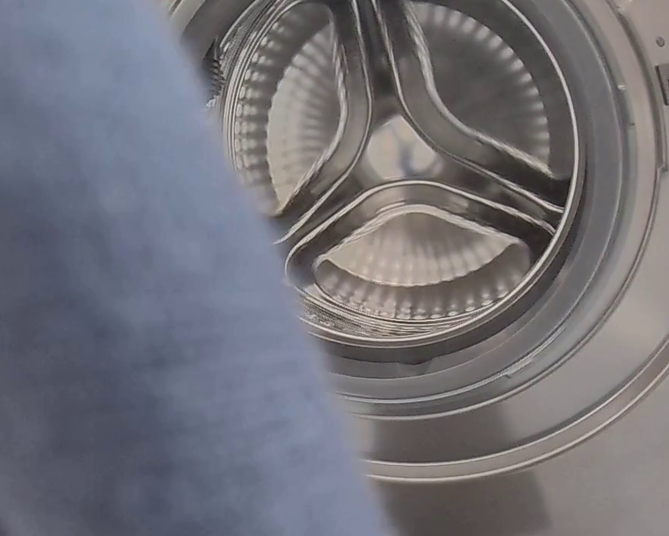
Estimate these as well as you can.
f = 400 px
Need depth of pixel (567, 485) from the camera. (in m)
0.25
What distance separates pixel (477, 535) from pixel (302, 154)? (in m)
0.49
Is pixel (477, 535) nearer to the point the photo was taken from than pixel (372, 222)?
yep
